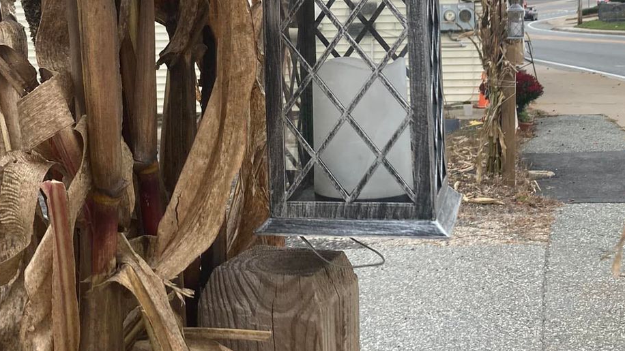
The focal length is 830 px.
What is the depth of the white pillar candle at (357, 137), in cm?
96.2
